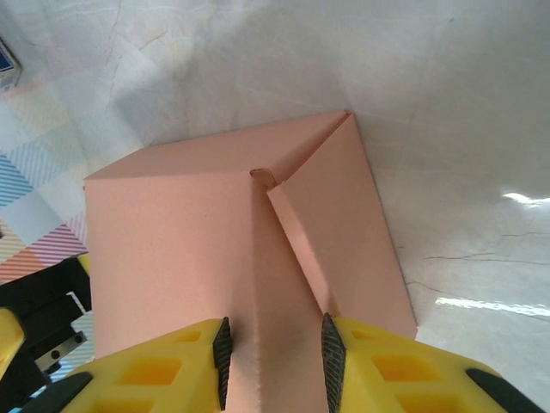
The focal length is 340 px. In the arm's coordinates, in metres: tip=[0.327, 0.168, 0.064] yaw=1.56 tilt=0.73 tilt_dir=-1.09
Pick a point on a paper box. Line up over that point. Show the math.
Paper box: at (254, 225)
Where the gripper would land: (276, 335)
Gap right in the image ~ -0.012 m
Gap up in the image ~ 0.029 m
Image right, in the arm's axes = (cos(yaw), sin(yaw)) = (cos(1.56), sin(1.56)) = (0.011, 1.000)
Image up, in the arm's axes = (-sin(yaw), cos(yaw)) = (-1.000, 0.011)
Move = gap right * image right + gap up * image up = -0.012 * (0.011, 1.000) + 0.029 * (-1.000, 0.011) = (-0.029, -0.012) m
Target = tip + move = (0.327, 0.168) + (-0.029, -0.012) = (0.298, 0.156) m
Distance to move = sqrt((-0.029)**2 + (-0.012)**2) = 0.031 m
Lined up before the move (within 0.02 m)? 0.031 >= 0.02, so no
